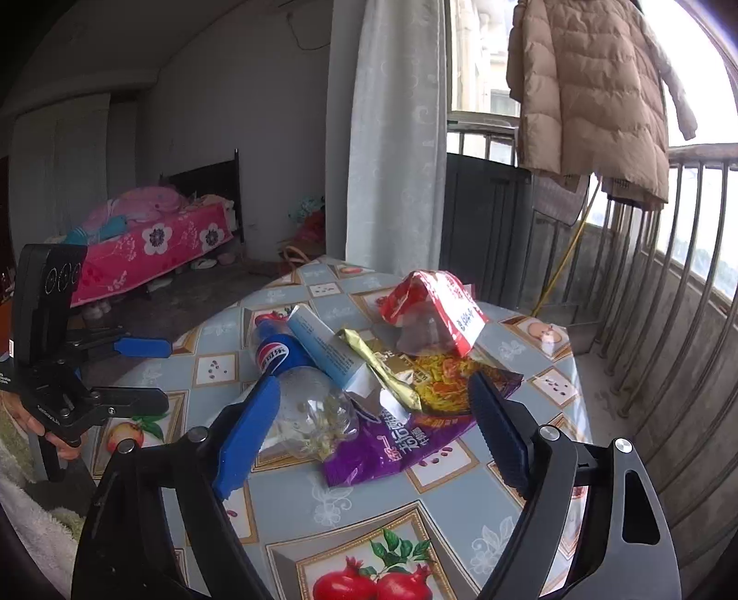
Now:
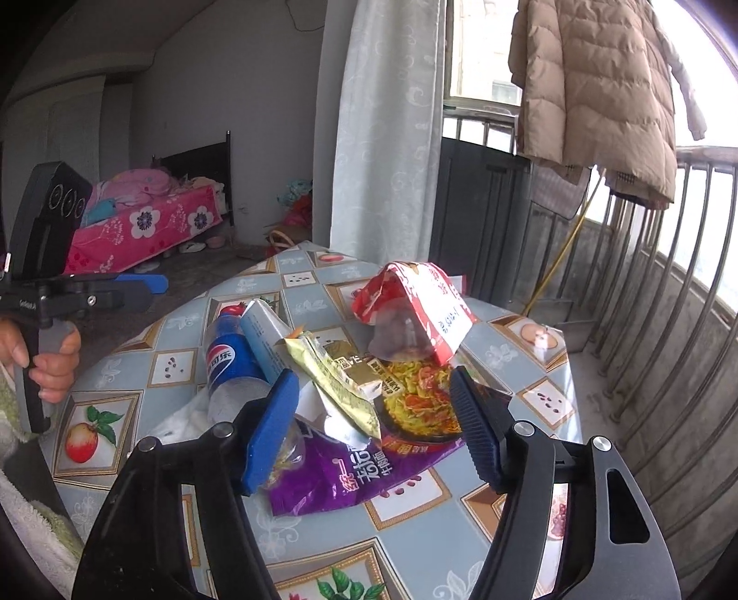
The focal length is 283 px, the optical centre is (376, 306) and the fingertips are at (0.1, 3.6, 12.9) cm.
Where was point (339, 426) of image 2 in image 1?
[389, 400]
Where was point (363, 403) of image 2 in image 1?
[403, 385]
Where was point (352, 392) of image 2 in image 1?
[393, 377]
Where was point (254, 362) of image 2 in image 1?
[306, 355]
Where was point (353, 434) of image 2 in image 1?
[398, 407]
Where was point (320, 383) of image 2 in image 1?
[373, 366]
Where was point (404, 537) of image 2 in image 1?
[443, 498]
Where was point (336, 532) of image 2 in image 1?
[384, 498]
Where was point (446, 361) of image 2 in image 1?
[465, 353]
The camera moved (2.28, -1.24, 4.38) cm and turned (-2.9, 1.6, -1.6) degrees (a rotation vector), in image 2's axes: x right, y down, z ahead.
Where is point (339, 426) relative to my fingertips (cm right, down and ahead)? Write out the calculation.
In image 1: (389, 400)
Lens distortion: small
Without the rotation = (389, 400) rotated by (2.9, -1.6, 1.6) degrees = (379, 384)
Shift in y = 384 - 426 = -42 px
Pixels from centre = 384 - 306 = 78 px
Depth = (focal length * move down - pixels from centre * move ahead) / shift = (283 * (-1.24) - 78 * 4.38) / (-42) = (-350.92 - 341.64) / (-42) = -692.56 / (-42) = 16.5 cm
Right of the camera: about -2.3 cm
Down from the camera: about 7.5 cm
Offset = (right, down, depth) - fingertips = (-2.3, 7.5, 16.5) - (0.1, 3.6, 12.9) = (-2.4, 3.9, 3.6) cm
Between the fingers? no
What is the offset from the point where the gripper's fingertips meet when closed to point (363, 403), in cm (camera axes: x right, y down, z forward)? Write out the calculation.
In image 1: (403, 385)
Lens distortion: small
Without the rotation = (403, 385) rotated by (2.9, -1.6, 1.6) degrees = (393, 370)
Shift in y = 370 - 403 = -33 px
Pixels from centre = 370 - 306 = 64 px
Depth = (focal length * move down - pixels from centre * move ahead) / shift = (283 * (-1.24) - 64 * 4.38) / (-33) = (-350.92 - 280.32) / (-33) = -631.24 / (-33) = 19.1 cm
Right of the camera: about -0.9 cm
Down from the camera: about 6.9 cm
Offset = (right, down, depth) - fingertips = (-0.9, 6.9, 19.1) - (0.1, 3.6, 12.9) = (-1.0, 3.3, 6.2) cm
Between the fingers? no
